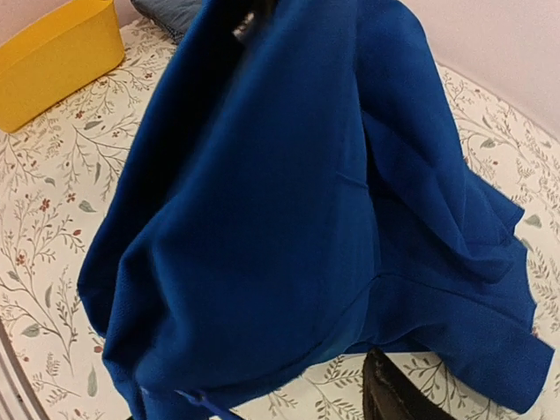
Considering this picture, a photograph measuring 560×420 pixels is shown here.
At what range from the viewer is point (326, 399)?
0.667 ft

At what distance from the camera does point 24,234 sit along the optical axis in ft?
0.928

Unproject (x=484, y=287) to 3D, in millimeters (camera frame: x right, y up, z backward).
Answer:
(158, -60, -190)

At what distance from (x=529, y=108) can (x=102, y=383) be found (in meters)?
0.674

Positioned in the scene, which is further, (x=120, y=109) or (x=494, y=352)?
(x=120, y=109)

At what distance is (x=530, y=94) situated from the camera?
1.123ft

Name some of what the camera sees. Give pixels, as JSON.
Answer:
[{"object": "garment", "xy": [288, 193]}]

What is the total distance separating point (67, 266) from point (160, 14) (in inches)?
17.25

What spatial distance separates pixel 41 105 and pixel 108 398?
462mm

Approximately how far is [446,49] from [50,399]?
71.4 centimetres

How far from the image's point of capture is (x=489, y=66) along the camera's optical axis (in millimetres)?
367

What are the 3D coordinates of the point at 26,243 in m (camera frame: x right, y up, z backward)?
(-0.311, -0.041, -0.277)

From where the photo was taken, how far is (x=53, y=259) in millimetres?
267

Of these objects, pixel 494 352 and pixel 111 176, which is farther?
pixel 111 176

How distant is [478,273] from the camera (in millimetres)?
186

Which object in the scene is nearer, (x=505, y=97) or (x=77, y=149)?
(x=77, y=149)

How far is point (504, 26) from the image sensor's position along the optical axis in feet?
0.988

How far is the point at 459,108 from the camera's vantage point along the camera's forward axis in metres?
0.355
